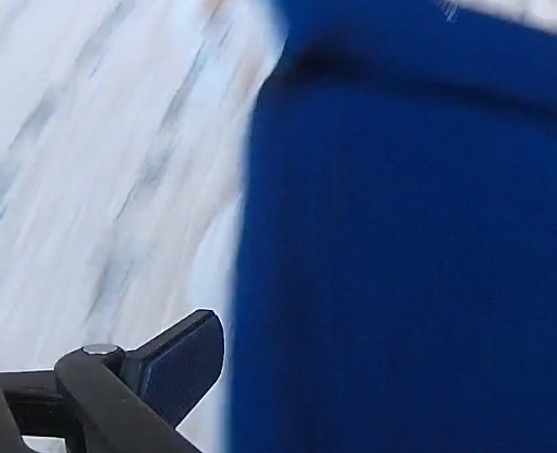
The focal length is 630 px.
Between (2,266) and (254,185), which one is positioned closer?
(2,266)

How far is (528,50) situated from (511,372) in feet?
1.087

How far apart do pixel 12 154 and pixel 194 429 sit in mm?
160

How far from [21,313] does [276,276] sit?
10.6cm

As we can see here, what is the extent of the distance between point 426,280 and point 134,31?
24.0 cm

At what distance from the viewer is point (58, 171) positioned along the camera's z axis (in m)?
0.282

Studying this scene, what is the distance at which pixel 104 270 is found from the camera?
25.1 centimetres

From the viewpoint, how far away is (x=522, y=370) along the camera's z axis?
0.249 meters

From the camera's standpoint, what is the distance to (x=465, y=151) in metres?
0.355

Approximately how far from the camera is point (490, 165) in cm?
35.1

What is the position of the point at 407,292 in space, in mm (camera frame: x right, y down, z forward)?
(56, 29, 271)

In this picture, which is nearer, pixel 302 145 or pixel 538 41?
pixel 302 145

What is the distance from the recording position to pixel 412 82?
39.0 cm

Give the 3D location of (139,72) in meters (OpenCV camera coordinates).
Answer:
(-0.083, -0.086, 0.348)

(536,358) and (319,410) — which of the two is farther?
(536,358)

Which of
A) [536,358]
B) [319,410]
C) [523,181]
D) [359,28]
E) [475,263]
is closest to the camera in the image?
[319,410]

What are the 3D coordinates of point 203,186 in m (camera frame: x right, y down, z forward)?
(-0.036, -0.018, 0.297)

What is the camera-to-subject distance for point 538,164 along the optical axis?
36.2cm

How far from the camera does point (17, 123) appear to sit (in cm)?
29.7

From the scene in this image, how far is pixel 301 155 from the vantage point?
0.318 m

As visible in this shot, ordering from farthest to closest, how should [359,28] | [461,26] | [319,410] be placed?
[461,26]
[359,28]
[319,410]

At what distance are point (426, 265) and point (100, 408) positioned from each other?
22.0 centimetres

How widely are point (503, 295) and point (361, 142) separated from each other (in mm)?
115
